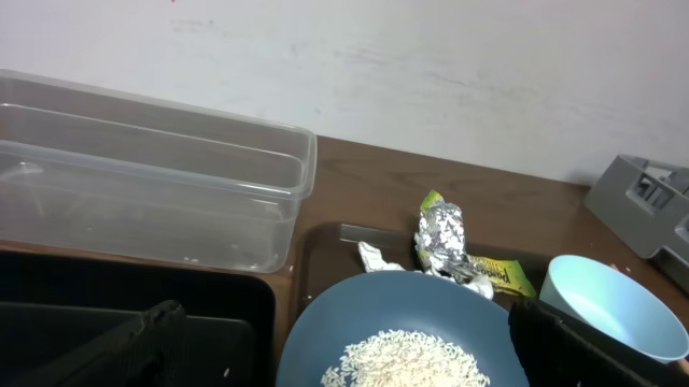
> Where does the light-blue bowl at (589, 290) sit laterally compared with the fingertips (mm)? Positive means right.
+255
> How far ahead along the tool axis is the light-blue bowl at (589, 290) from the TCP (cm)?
21.3
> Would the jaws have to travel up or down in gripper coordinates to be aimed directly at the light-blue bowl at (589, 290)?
down
